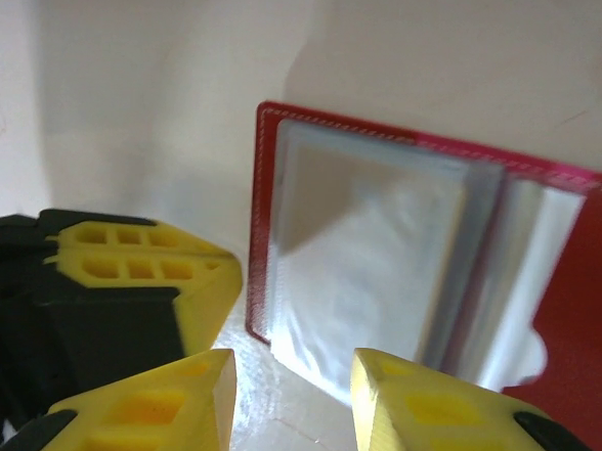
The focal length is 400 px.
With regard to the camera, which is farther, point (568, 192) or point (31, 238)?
point (31, 238)

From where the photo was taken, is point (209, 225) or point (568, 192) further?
point (209, 225)

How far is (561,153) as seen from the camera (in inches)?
3.78

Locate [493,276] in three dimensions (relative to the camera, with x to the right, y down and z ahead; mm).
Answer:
(51, 14, 107)

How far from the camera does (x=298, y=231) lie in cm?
13.9

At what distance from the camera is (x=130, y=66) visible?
0.192 m

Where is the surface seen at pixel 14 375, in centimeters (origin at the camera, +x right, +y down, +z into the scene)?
(-8.2, 4.3, 11.1)

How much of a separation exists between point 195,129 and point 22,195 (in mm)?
262

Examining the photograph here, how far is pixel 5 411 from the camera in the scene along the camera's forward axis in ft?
0.370

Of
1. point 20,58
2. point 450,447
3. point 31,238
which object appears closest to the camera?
point 450,447

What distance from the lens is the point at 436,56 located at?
0.107 meters

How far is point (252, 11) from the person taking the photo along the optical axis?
13.9 cm

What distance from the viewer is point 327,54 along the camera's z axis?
0.413ft

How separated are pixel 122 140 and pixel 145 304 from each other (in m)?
0.134

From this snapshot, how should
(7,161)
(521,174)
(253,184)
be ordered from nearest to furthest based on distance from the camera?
(521,174) → (253,184) → (7,161)

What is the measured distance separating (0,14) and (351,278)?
308 mm

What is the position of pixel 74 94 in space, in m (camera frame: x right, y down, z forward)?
(-0.136, -0.079, 0.235)

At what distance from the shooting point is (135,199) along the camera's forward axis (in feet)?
0.736

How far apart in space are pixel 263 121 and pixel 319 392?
115mm

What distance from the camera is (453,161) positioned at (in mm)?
104

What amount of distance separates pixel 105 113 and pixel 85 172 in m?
0.056

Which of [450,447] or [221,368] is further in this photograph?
[221,368]

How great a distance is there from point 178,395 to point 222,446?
18mm
